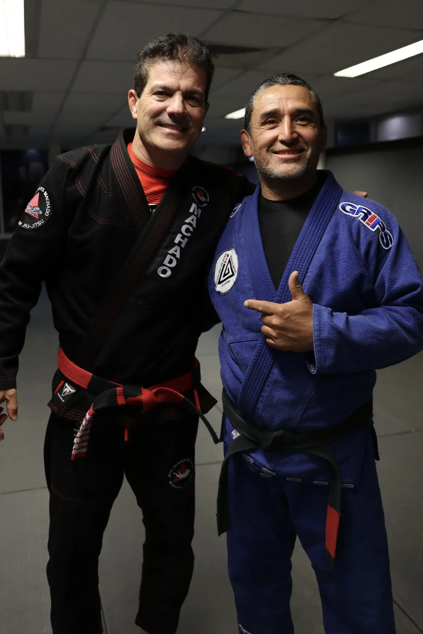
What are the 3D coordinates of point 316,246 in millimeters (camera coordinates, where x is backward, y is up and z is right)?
(-1164, 154, 230)

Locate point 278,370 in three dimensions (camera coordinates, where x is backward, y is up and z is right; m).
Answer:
(-1.19, -0.12, 0.15)

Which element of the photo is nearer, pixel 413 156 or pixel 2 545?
pixel 2 545

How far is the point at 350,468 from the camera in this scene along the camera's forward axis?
1.21 meters

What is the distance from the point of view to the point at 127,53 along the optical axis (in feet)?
13.6

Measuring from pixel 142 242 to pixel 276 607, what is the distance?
997 mm

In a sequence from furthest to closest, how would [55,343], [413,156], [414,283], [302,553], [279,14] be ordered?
[413,156] → [55,343] → [279,14] → [302,553] → [414,283]

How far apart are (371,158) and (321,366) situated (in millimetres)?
6705

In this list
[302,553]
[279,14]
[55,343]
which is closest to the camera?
[302,553]

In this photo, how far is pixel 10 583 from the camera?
1.91 m

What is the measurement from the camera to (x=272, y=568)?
136 centimetres

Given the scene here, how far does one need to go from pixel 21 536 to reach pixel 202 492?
82cm

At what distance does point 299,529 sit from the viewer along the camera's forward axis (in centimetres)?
128

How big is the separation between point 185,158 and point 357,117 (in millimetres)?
6336

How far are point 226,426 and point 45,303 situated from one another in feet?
19.8

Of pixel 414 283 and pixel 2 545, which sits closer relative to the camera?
pixel 414 283

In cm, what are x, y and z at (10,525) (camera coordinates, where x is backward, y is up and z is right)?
(-225, -88, -85)

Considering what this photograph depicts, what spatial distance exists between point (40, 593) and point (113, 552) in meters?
0.32

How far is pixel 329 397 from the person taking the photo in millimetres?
1183

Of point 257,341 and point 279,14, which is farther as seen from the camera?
point 279,14

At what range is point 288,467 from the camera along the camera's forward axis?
1.22 meters

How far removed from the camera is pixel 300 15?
3361 millimetres

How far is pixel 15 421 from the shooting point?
325 cm
